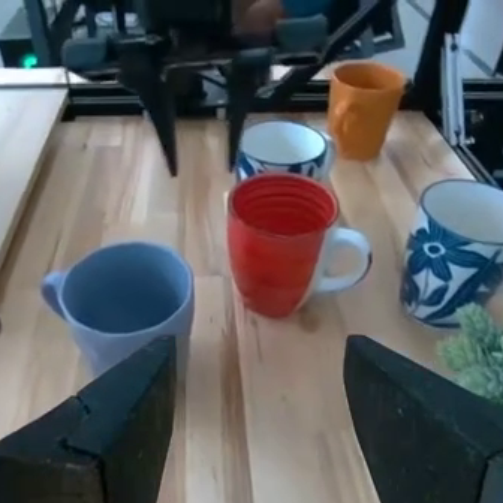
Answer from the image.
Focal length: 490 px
Prompt: Suppose the image is cut in two down the middle and only the right piece is saved. Is the pale blue handle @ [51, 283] in the saved piece?
Response: No

Prompt: If I crop the image to keep only what lies right of the gripper, will the pale blue handle still be in the crop?
Response: No

Prompt: To push the blue-grey mug @ [122, 297] away from the red mug @ [274, 244], which side of the blue-grey mug @ [122, 297] does my hand go on, left or right, from the camera's view?
Response: Right

Prompt: Sweeping your eyes across the image from right to left, which do you reach first, the red mug @ [274, 244] or the blue-grey mug @ [122, 297]?
Response: The red mug

